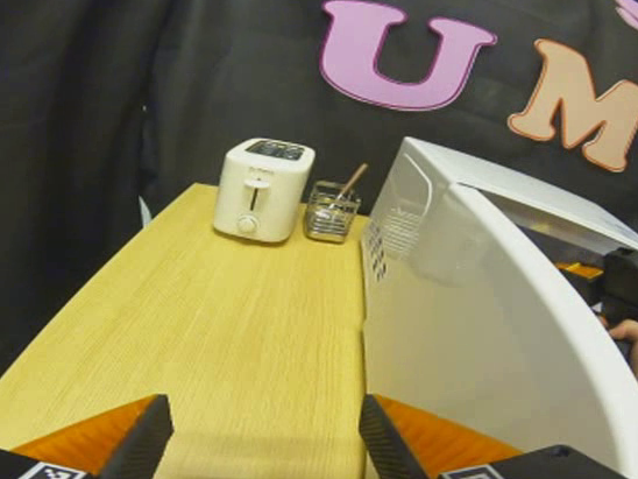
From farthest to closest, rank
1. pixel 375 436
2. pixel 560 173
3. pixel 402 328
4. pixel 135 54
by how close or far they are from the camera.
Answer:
pixel 560 173
pixel 135 54
pixel 402 328
pixel 375 436

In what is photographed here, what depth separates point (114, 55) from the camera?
1.571 feet

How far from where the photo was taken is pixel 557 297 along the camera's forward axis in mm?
168

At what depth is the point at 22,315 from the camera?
457 millimetres

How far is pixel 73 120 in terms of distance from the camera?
1.511 ft

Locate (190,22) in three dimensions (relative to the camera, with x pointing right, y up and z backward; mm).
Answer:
(-222, 472, -561)

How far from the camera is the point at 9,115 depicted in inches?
12.99

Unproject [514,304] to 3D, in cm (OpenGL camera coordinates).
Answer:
(11.6, -4.0, -19.4)

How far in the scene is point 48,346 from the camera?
277 millimetres

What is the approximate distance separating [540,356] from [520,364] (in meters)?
0.016

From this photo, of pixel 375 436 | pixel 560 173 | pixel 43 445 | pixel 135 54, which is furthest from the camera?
pixel 560 173

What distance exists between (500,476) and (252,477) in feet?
0.787

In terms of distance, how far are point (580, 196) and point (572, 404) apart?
769 millimetres

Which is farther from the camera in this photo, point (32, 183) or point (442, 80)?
point (442, 80)

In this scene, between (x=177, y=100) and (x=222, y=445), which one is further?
(x=177, y=100)

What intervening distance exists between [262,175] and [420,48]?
1.394ft

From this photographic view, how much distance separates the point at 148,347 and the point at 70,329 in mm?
89

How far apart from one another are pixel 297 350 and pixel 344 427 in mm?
112

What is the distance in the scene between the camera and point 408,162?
51.9cm

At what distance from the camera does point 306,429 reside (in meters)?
0.293

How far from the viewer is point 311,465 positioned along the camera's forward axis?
259 millimetres

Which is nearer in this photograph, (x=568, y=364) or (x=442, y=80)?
(x=568, y=364)

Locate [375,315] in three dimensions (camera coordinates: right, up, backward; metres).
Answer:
(0.068, -0.100, -0.425)
